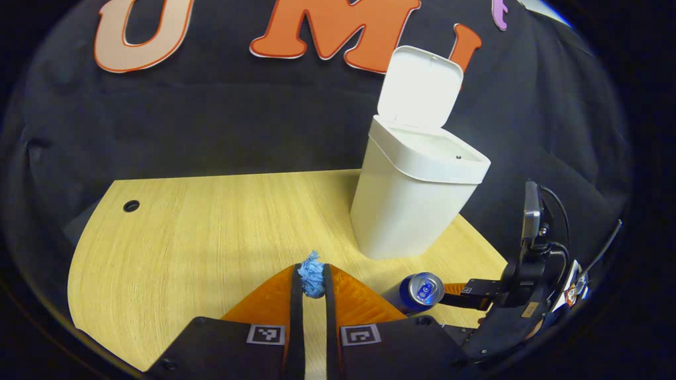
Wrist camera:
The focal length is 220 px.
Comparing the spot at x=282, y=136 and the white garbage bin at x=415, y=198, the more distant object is the spot at x=282, y=136.
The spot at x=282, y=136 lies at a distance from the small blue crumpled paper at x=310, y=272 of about 44.6 cm.
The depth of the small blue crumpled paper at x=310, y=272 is 12.6 cm.
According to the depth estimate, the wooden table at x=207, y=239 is 38.4 cm from the camera.
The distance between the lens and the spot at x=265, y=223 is 46.5 cm.
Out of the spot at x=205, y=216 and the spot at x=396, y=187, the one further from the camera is the spot at x=205, y=216.
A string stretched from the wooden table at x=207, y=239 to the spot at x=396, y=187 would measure 39.4 cm.
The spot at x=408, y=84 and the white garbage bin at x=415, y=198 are 26.7 cm apart.
